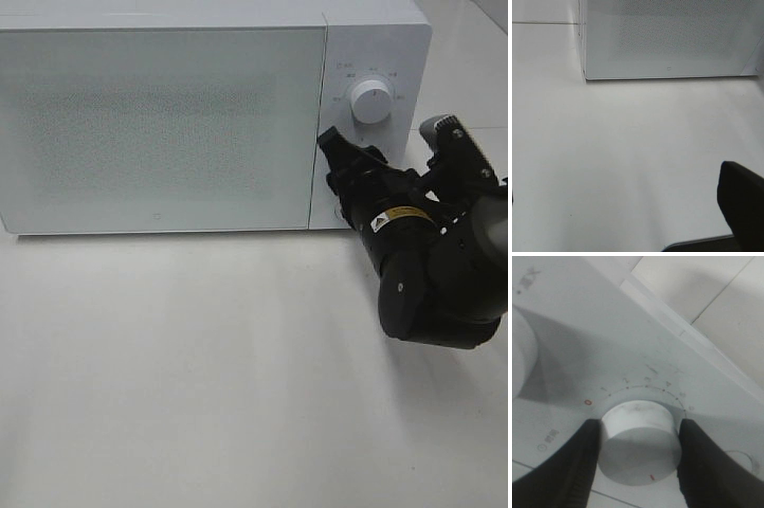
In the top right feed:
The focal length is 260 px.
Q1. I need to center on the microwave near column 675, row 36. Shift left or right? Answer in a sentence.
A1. Compared with the jaws, the microwave near column 675, row 36 is off to the right.

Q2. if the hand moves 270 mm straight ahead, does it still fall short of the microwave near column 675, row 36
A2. yes

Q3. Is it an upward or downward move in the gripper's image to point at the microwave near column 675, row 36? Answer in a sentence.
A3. As shown by the wrist cam, the gripper reaches the microwave near column 675, row 36 in aim by moving up.

